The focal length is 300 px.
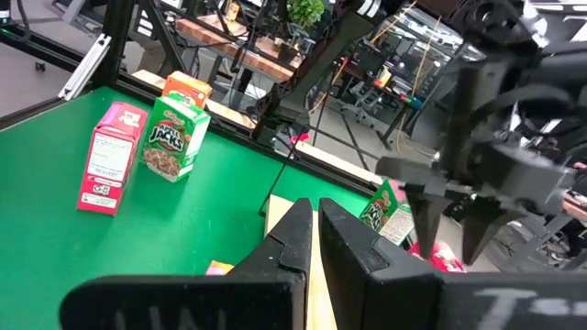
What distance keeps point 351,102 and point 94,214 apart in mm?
4555

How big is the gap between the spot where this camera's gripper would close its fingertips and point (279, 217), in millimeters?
354

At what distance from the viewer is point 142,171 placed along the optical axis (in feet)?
1.537

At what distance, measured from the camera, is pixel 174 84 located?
0.524m

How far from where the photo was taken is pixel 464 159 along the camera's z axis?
28.9 centimetres

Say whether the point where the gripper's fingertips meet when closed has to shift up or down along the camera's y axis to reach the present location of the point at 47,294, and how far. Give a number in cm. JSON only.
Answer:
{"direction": "down", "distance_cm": 10.2}

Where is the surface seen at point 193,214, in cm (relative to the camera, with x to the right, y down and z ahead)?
(-14.6, 7.3, 44.3)

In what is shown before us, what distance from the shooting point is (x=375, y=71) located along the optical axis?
167.12 inches

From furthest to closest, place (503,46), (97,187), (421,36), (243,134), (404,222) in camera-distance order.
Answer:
(421,36) → (243,134) → (404,222) → (97,187) → (503,46)

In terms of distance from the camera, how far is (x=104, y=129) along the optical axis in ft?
1.030

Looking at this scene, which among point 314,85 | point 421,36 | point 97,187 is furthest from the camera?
point 421,36

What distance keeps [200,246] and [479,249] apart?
33.3cm

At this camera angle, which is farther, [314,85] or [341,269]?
[314,85]

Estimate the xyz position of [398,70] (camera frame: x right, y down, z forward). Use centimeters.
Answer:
(159.8, -142.4, 447.5)

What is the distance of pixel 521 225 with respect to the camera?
3292mm

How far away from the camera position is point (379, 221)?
0.421 metres

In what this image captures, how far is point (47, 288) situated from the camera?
28.0 centimetres

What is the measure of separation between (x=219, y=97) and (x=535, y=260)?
3404 millimetres

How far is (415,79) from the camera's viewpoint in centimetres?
456.5

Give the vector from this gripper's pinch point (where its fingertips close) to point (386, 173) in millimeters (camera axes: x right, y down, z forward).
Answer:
(83, -10, 185)

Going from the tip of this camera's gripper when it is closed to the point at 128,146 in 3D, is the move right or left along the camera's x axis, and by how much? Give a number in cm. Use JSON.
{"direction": "left", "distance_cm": 18.9}

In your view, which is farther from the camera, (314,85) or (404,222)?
(314,85)

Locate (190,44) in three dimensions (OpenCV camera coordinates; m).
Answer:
(-0.552, -0.659, 1.630)

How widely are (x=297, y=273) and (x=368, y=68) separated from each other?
450.3cm

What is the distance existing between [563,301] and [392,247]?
3.4 cm

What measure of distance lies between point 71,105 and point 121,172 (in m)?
0.289

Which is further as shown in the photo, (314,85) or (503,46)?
(314,85)
